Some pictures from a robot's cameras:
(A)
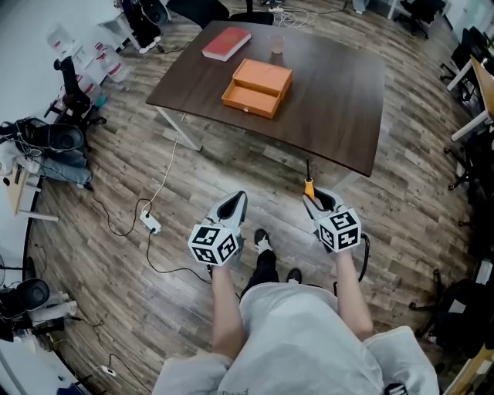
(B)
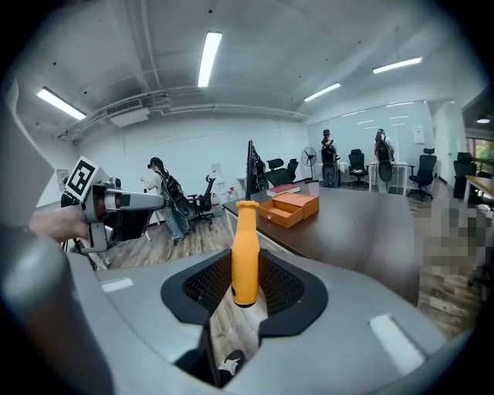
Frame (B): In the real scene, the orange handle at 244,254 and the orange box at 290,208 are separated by 0.55 m, point to point.
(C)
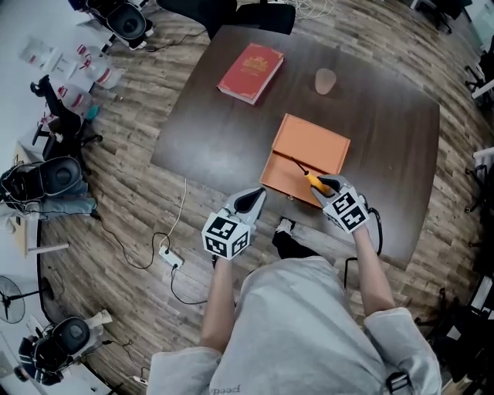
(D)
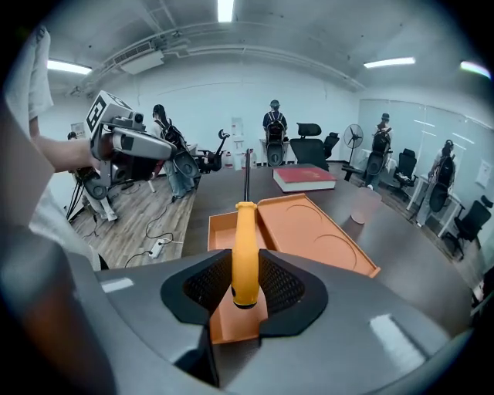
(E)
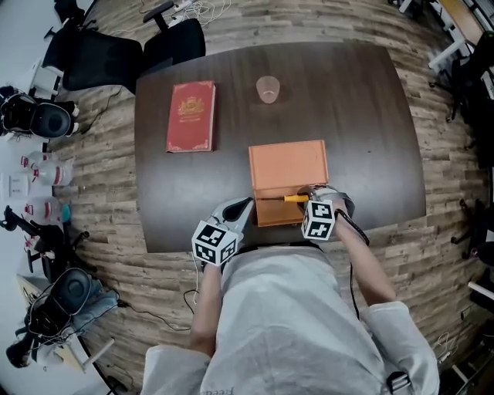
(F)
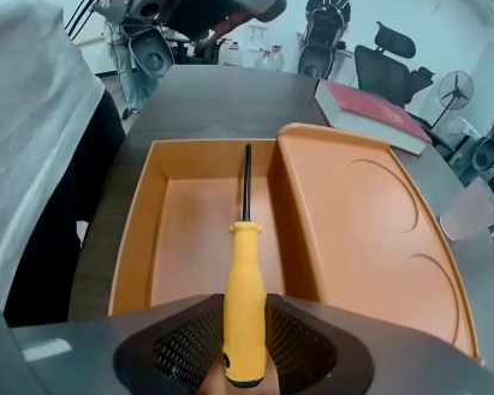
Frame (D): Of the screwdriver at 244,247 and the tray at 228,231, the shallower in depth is the screwdriver.
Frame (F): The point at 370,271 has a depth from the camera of 0.10 m.
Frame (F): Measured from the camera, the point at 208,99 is 0.34 m away.
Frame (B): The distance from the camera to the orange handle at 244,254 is 0.10 m.
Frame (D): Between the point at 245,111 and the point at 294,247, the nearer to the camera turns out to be the point at 294,247.
